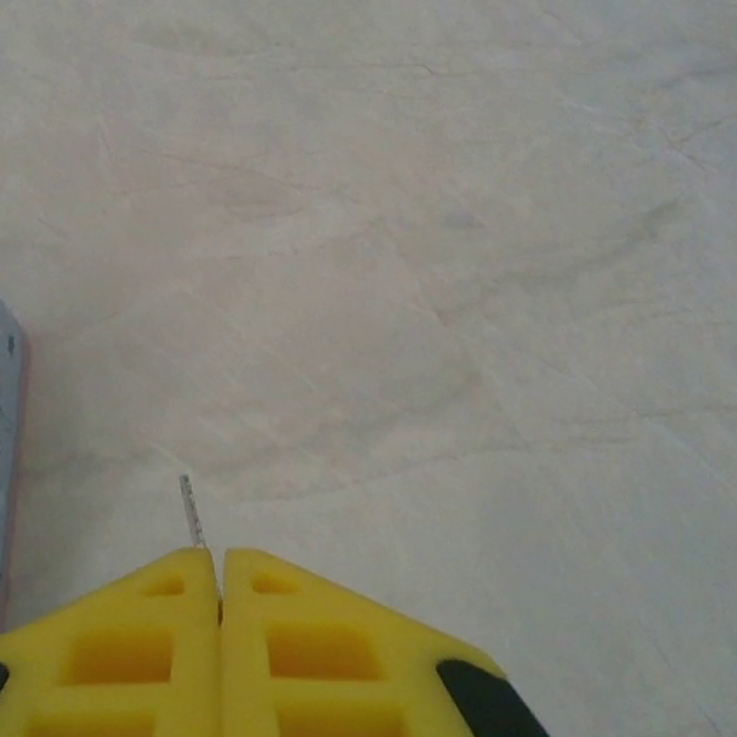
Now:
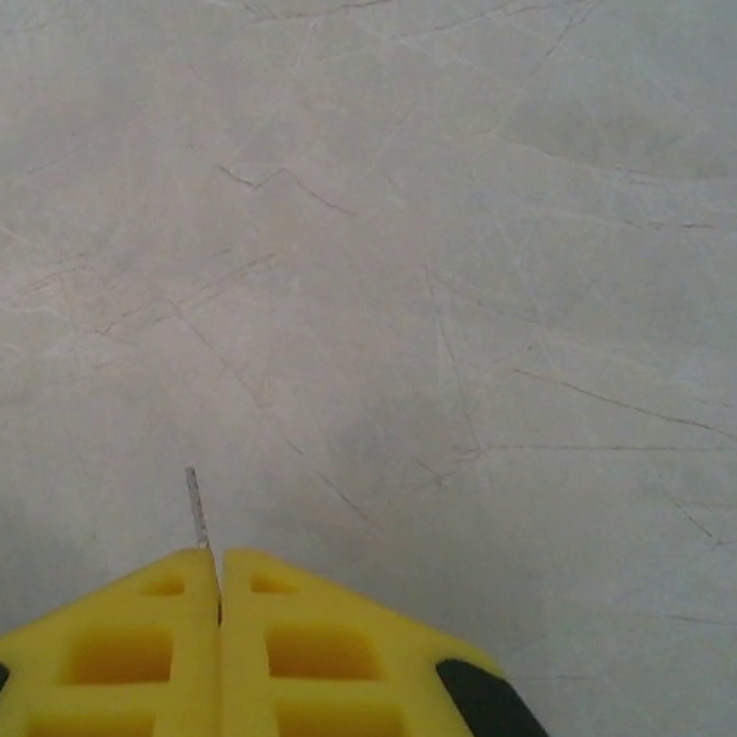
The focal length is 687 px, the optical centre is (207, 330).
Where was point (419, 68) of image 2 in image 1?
[82, 7]
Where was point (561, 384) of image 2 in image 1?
[165, 155]
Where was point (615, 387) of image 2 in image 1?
[192, 154]
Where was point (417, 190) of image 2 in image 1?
[84, 67]
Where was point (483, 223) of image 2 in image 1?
[120, 81]
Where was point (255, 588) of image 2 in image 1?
on the gripper
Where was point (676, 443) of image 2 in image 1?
[223, 177]
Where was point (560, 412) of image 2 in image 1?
[165, 169]
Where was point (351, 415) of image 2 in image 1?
[51, 184]
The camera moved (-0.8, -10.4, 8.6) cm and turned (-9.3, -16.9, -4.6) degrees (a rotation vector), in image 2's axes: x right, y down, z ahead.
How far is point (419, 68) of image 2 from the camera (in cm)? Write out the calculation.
Same point in image 1: (82, 7)
Lens distortion: small
With the camera's turn undone = (82, 7) rotated by (9.3, 16.9, 4.6) degrees = (318, -142)
Parallax in y = -142 − 68 = -210 px
Pixels from centre = -142 − 330 = -472 px
Depth = (focal length × move down − pixels from centre × move ahead) / parallax = (687 × (-10.4) − (-472) × 8.6) / (-210) = (-7144.8 − (-4059.2)) / (-210) = -3085.6 / (-210) = 14.7 cm
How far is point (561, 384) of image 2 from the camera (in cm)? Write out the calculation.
Same point in image 1: (165, 155)
Lens distortion: small
With the camera's turn undone = (165, 155) rotated by (9.3, 16.9, 4.6) degrees = (395, 27)
Parallax in y = 27 − 384 = -357 px
Pixels from centre = 27 − 330 = -303 px
Depth = (focal length × move down − pixels from centre × move ahead) / parallax = (687 × (-10.4) − (-303) × 8.6) / (-357) = (-7144.8 − (-2605.8)) / (-357) = -4539 / (-357) = 12.7 cm
